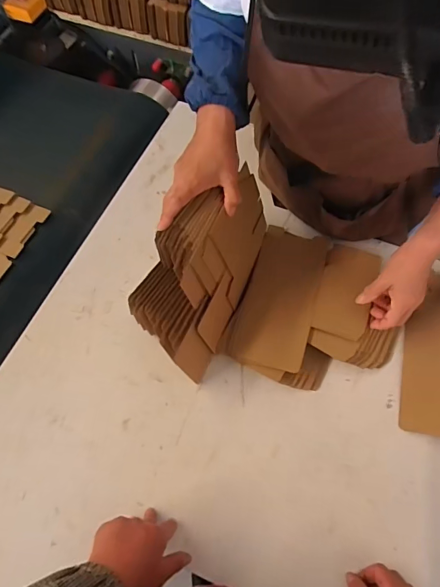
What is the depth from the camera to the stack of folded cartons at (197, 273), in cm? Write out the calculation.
Edge pixels: (246, 164), (165, 350)
Actual size across the line of sight ≈ 31.2 cm
Size in pixels = √((246 − 165)² + (350 − 164)²) = 203 px
Focal length ≈ 400 px
Depth = focal length × actual size ÷ size in pixels = 400 × 31.2 ÷ 203 = 61.5 cm
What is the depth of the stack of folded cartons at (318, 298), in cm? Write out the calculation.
Edge pixels: (247, 285), (393, 346)
Actual size across the line of sight ≈ 25.9 cm
Size in pixels = √((393 − 247)² + (346 − 285)²) = 158 px
Depth = focal length × actual size ÷ size in pixels = 400 × 25.9 ÷ 158 = 65.6 cm
